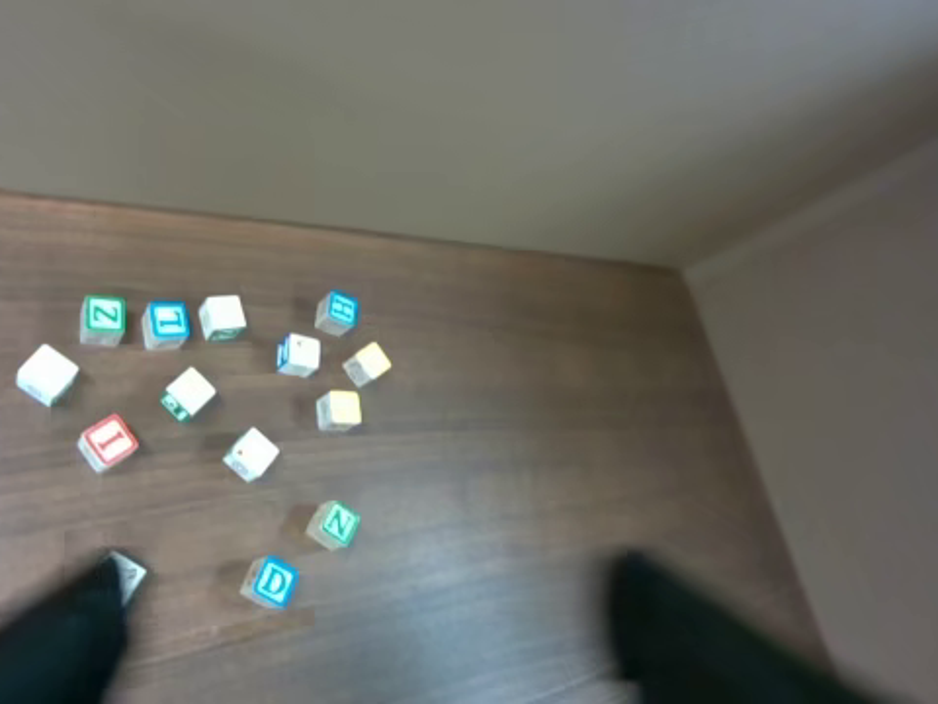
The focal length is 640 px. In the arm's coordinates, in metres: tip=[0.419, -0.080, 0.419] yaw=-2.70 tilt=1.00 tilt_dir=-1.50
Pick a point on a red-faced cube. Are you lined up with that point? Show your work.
Red-faced cube: pixel (106, 442)
Where the gripper would land if lowered straight down: (66, 636)
Error right in the picture: about -0.002 m
Error up in the picture: about 0.131 m
Picture right, in the arm's axes = (cos(yaw), sin(yaw)) = (cos(-2.70), sin(-2.70)) = (-0.904, -0.427)
Picture up, in the arm's axes = (-sin(yaw), cos(yaw)) = (0.427, -0.904)
Move = error right * picture right + error up * picture up = -0.002 * (-0.904, -0.427) + 0.131 * (0.427, -0.904) = (0.058, -0.118) m
Target = tip + move = (0.419, -0.080) + (0.058, -0.118) = (0.477, -0.198) m
Distance to move = sqrt(0.058^2 + (-0.118)^2) = 0.131 m
Lined up (within 0.02 m)? 0.131 >= 0.02, so no
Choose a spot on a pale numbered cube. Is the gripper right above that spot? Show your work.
Pale numbered cube: pixel (49, 370)
Where the gripper would land if lowered straight down: (66, 636)
Error right in the picture: about -0.050 m
Error up in the picture: about 0.180 m
Picture right, in the arm's axes = (cos(yaw), sin(yaw)) = (cos(-2.70), sin(-2.70)) = (-0.904, -0.427)
Picture up, in the arm's axes = (-sin(yaw), cos(yaw)) = (0.427, -0.904)
Move = error right * picture right + error up * picture up = -0.050 * (-0.904, -0.427) + 0.180 * (0.427, -0.904) = (0.122, -0.141) m
Target = tip + move = (0.419, -0.080) + (0.122, -0.141) = (0.541, -0.221) m
Distance to move = sqrt(0.122^2 + (-0.141)^2) = 0.186 m
Lined up (within 0.02 m)? 0.186 >= 0.02, so no
